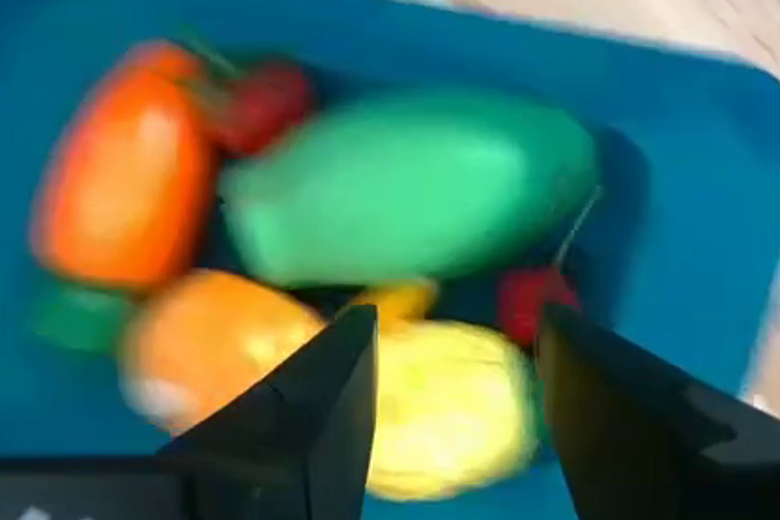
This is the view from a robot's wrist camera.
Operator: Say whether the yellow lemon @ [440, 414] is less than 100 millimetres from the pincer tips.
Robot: Yep
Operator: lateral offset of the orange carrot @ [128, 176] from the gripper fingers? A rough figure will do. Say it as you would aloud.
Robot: Eighty-six millimetres to the left
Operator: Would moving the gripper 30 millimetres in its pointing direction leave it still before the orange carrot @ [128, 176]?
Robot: Yep
